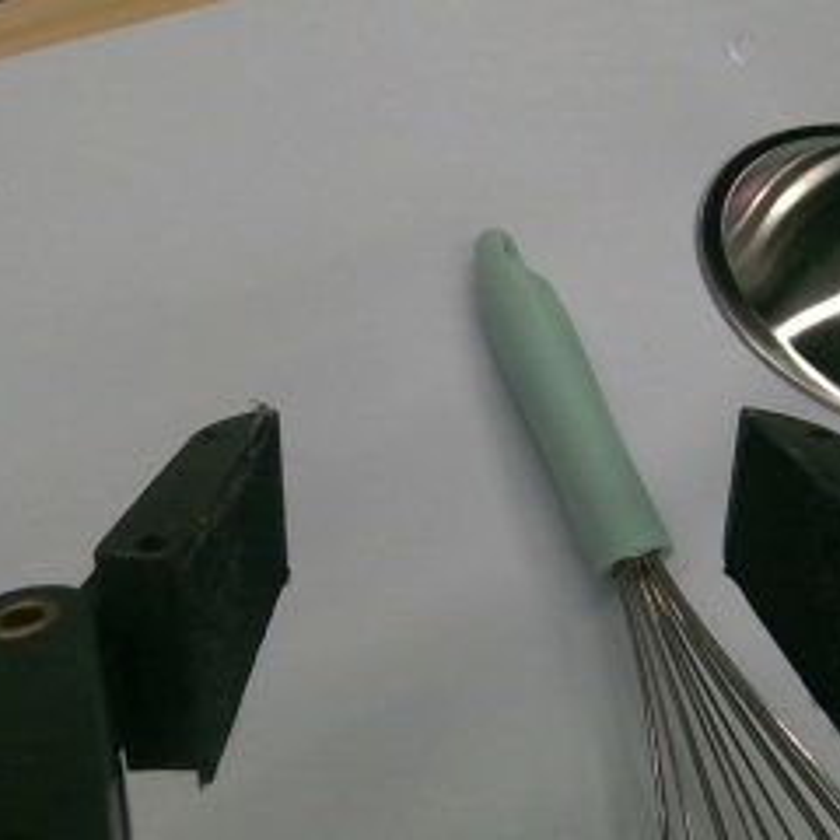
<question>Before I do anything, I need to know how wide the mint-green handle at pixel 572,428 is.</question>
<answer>~23 mm.</answer>
